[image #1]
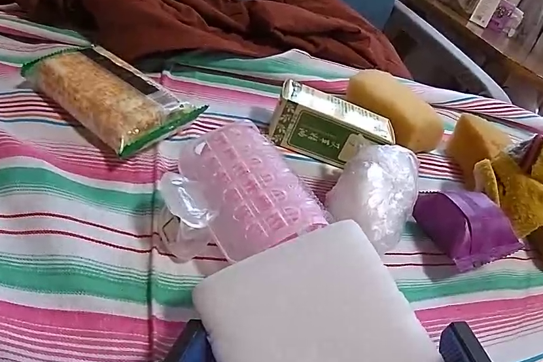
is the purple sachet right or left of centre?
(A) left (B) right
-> (B)
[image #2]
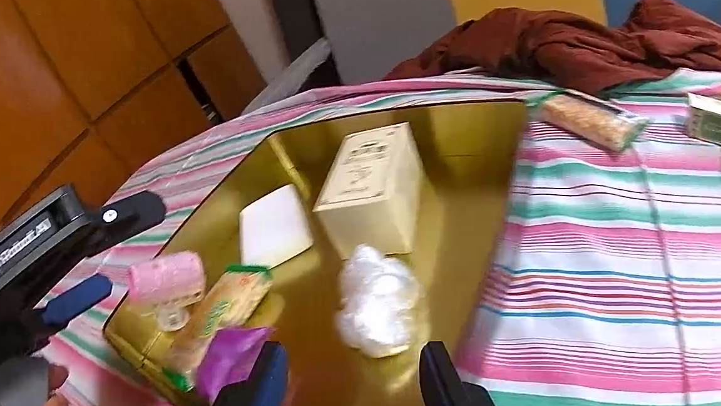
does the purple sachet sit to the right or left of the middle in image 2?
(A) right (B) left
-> (B)
